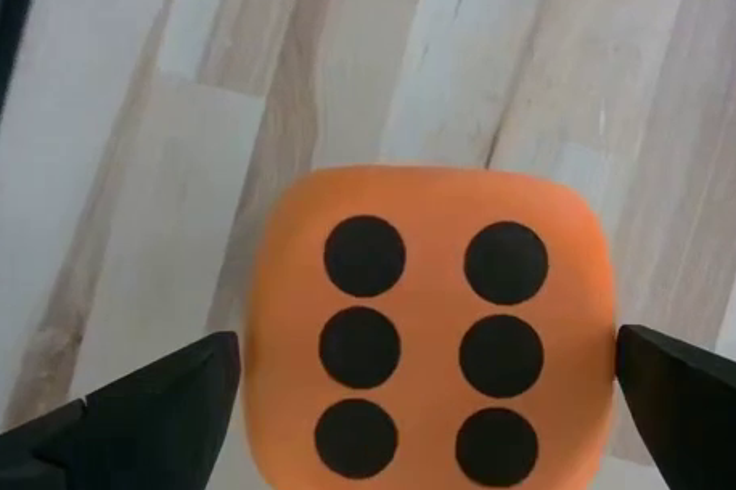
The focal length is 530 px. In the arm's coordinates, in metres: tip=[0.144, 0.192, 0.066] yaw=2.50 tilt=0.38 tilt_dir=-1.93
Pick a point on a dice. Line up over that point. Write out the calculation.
Dice: at (425, 355)
Spot straight below the gripper: (441, 356)
Gap right in the image ≈ -0.004 m
Gap up in the image ≈ 0.001 m
Image right, in the arm's axes = (cos(yaw), sin(yaw)) = (cos(2.50), sin(2.50)) = (-0.801, 0.598)
Image up, in the arm's axes = (-sin(yaw), cos(yaw)) = (-0.598, -0.801)
Move = gap right × image right + gap up × image up = -0.004 × (-0.801, 0.598) + 0.001 × (-0.598, -0.801) = (0.003, -0.003) m
New position = tip + move = (0.144, 0.192) + (0.003, -0.003) = (0.147, 0.189) m
Distance to move = √(0.003² + (-0.003)²) = 0.004 m
Already lined up (within 0.02 m)? 0.004 < 0.02, so yes
